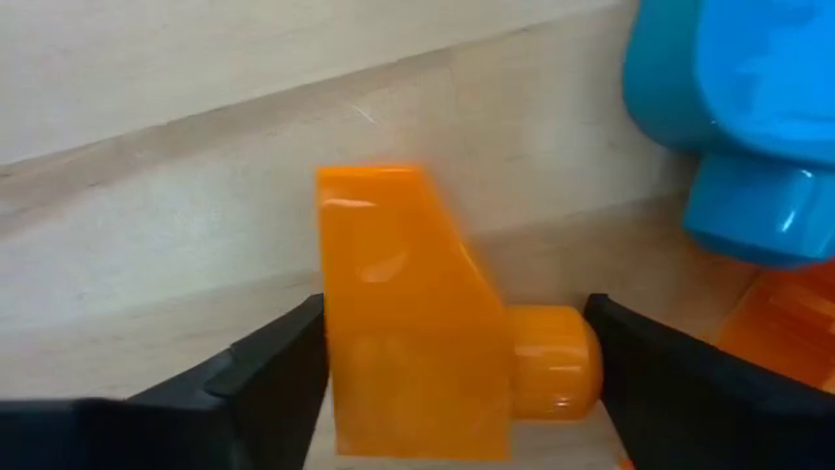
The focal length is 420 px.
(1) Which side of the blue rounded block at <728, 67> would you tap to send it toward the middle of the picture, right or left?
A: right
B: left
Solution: A
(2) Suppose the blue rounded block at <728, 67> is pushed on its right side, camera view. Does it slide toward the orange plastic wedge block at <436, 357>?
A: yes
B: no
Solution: A
